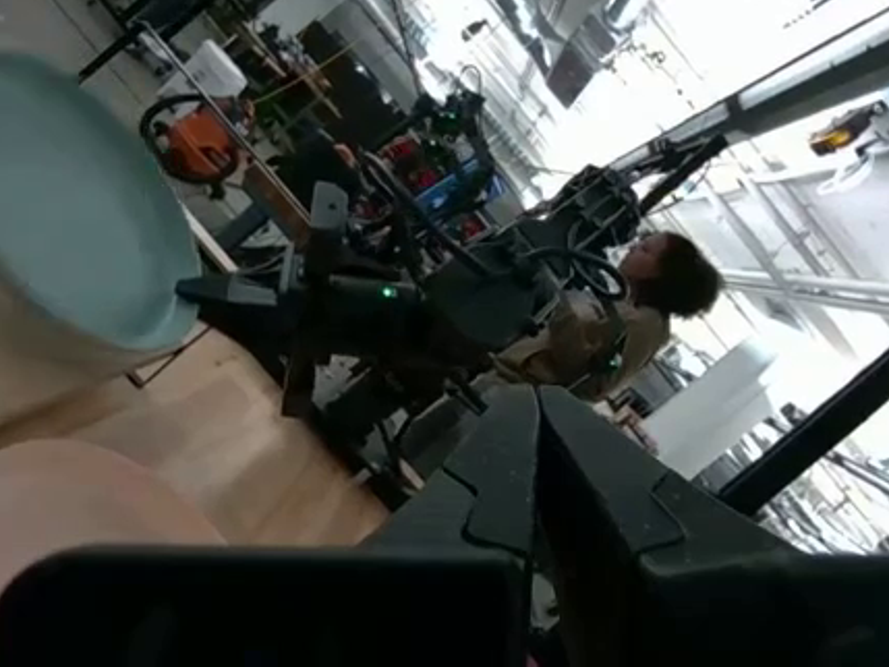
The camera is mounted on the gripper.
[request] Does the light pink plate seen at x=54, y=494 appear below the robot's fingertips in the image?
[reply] Yes.
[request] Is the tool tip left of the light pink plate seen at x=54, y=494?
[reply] No.
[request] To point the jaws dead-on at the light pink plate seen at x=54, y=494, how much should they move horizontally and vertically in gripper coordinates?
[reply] Left by 24.6 cm and down by 17.1 cm.
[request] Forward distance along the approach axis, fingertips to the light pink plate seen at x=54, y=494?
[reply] 21.1 cm.
